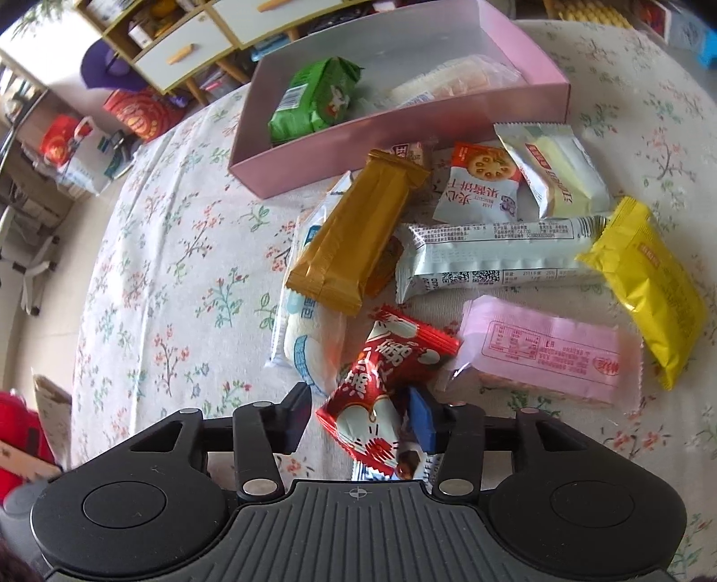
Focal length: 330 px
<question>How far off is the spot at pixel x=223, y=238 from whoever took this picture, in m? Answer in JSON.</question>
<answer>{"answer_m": 0.264}</answer>
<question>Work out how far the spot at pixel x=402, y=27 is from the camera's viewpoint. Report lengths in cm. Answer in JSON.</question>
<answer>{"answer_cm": 26.4}</answer>
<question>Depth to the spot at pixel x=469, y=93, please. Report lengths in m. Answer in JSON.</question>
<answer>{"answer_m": 0.170}</answer>
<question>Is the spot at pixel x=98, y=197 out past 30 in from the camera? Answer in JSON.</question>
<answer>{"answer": true}</answer>
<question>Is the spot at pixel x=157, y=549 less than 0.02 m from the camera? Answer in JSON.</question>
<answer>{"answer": false}</answer>
